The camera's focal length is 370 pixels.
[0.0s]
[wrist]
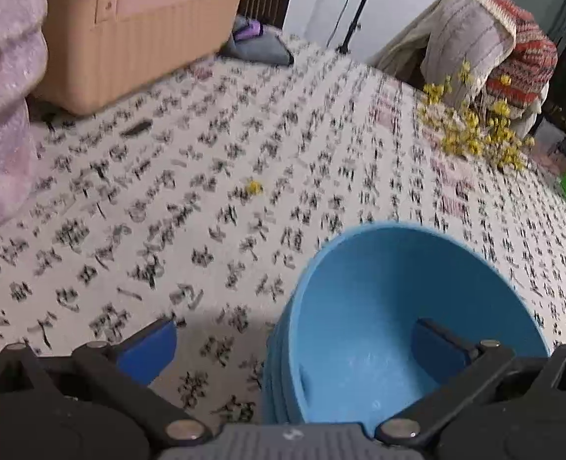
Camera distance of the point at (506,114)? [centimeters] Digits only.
54.3
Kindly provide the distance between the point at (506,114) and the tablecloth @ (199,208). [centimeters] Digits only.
55.2
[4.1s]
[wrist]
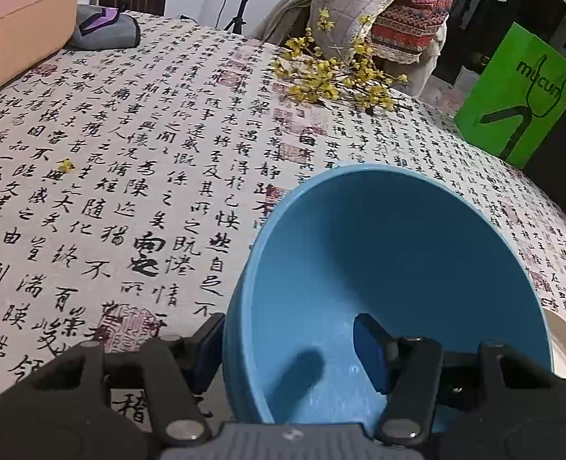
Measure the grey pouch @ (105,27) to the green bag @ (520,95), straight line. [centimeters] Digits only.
79.5
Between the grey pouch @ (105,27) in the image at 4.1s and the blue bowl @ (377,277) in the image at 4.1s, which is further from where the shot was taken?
grey pouch
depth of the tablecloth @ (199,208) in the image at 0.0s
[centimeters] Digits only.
30.5
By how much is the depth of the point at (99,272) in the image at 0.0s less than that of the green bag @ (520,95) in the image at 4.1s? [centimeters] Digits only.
36.0
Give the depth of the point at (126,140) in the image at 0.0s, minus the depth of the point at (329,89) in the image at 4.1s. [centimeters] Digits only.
-20.8
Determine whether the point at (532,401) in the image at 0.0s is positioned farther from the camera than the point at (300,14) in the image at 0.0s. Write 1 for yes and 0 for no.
0
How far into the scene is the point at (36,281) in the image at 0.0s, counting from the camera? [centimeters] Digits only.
21.5
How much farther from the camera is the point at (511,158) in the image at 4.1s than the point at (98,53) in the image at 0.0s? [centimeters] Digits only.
42.6
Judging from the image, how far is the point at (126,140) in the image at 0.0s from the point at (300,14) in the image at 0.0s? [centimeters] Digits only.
155.0
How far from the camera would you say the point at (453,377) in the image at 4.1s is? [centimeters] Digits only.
9.3
